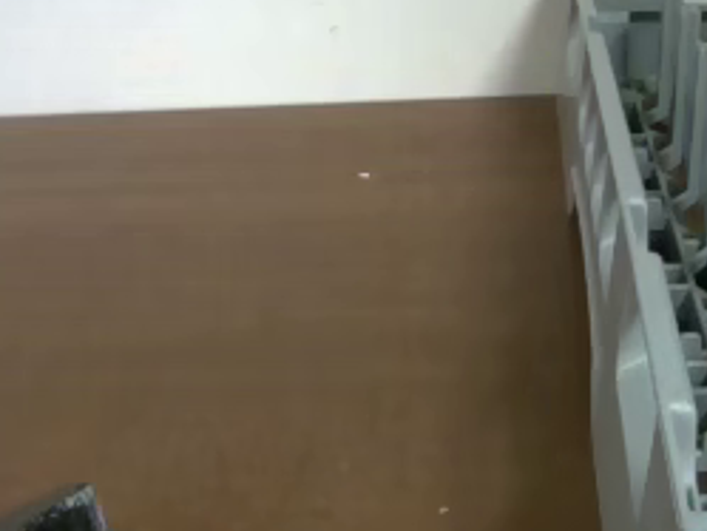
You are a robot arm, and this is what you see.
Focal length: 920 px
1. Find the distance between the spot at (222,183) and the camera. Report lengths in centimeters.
54.8 centimeters.
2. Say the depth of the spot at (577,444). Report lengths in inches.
13.4 inches.
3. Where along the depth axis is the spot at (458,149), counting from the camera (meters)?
0.552 meters.
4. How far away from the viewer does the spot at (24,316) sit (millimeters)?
457 millimeters.
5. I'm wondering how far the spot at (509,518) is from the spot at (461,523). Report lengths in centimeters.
1.6 centimeters.
